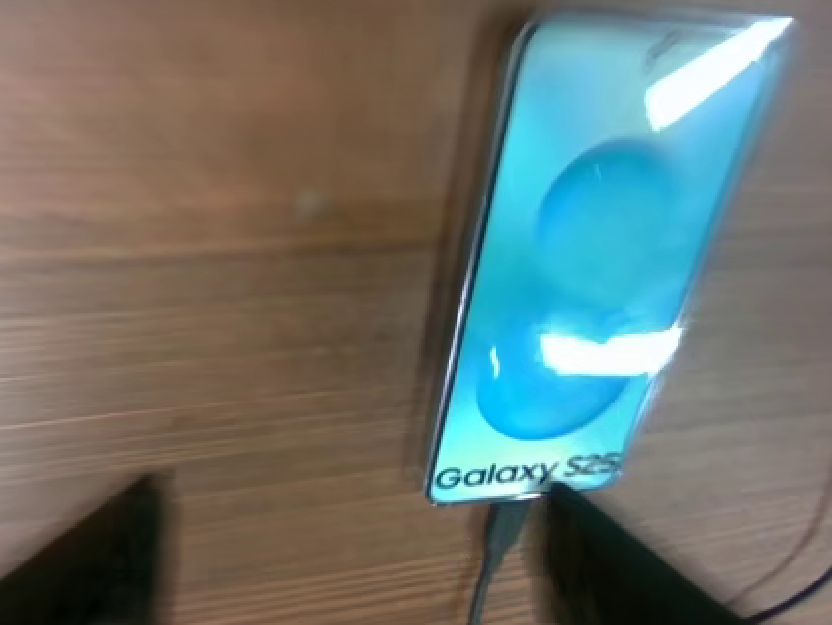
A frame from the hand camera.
required end effector move to reach the phone at pixel x=635, y=93 (cm; use signs: + is right and down and forward): +6.3, -4.7, +7.9
